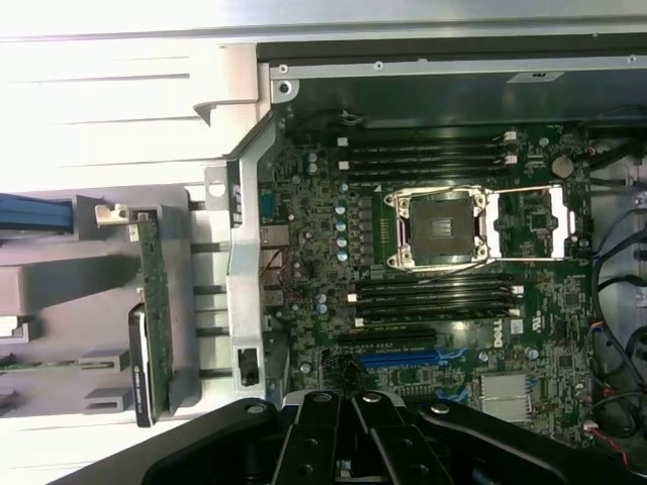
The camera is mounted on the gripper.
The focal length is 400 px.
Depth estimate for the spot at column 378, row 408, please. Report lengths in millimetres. The depth is 104mm.
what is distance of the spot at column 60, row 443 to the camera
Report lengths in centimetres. 37.4cm.
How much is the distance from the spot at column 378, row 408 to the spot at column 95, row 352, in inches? Looks like 13.5in.
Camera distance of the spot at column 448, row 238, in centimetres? It's 36.0cm away.
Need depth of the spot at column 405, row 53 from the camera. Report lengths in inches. It's about 8.2in away.
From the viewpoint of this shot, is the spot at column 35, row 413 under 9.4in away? no
